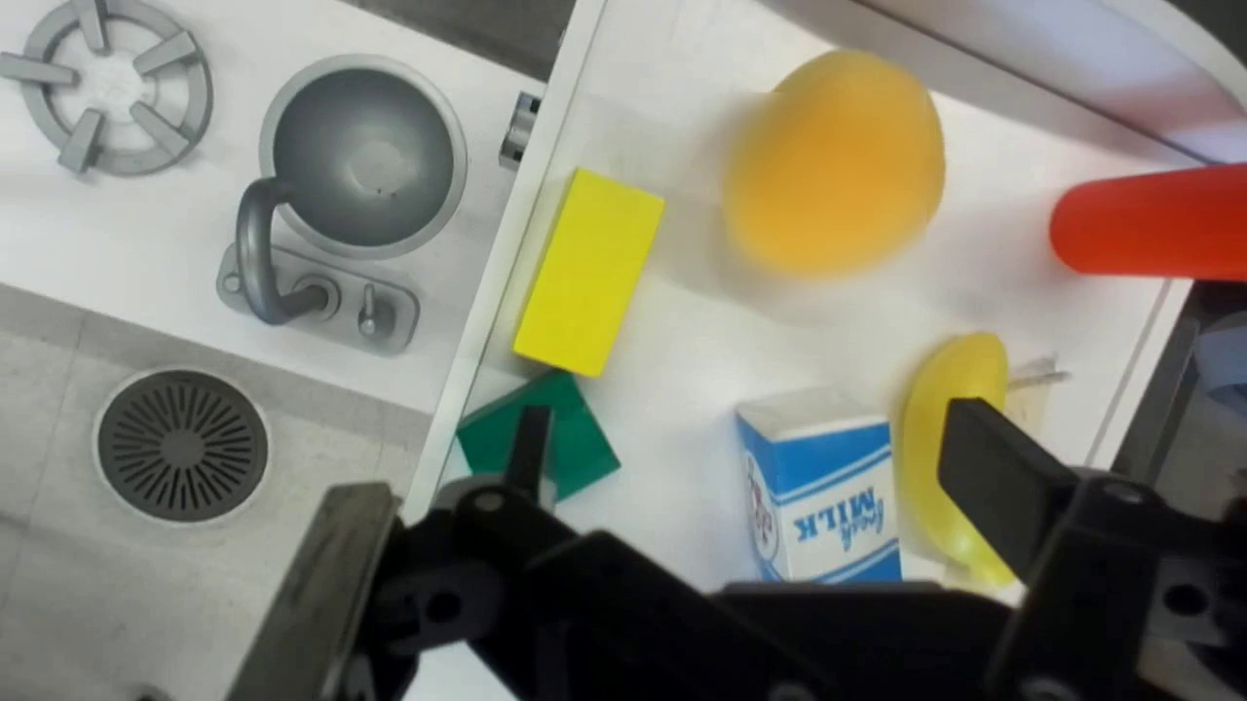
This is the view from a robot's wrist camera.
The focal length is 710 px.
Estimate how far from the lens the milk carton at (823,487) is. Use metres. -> 0.225 m, roughly.
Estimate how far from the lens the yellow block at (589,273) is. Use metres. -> 0.212 m, roughly.
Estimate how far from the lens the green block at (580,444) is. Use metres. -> 0.223 m, roughly.
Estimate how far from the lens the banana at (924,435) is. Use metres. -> 0.264 m, roughly.
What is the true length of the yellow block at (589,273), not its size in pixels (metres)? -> I'd put the yellow block at (589,273) at 0.057 m.
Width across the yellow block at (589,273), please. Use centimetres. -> That'd be about 2.8 cm.
